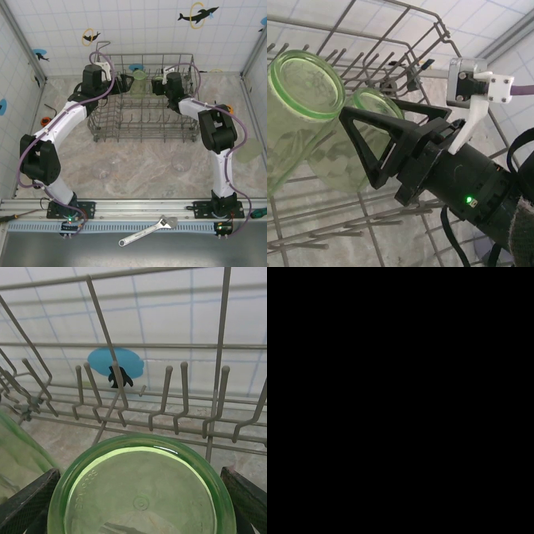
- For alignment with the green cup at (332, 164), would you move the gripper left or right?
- left
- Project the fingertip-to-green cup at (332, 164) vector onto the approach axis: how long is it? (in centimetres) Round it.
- 21 centimetres
